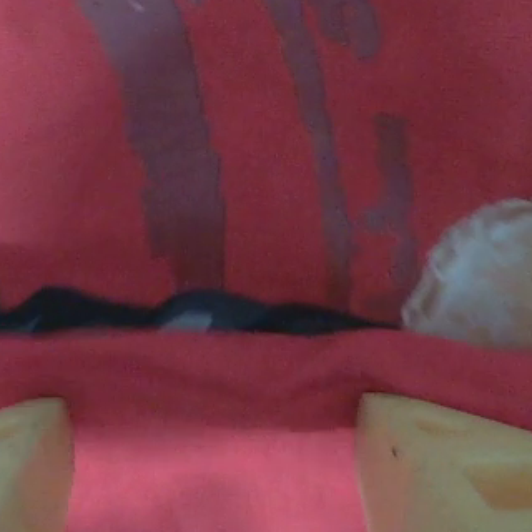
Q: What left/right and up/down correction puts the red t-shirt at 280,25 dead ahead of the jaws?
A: 0.009 m to the right, then 0.054 m up.
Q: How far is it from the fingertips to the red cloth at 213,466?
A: 0.007 m.
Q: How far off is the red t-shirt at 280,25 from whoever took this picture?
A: 0.085 m.
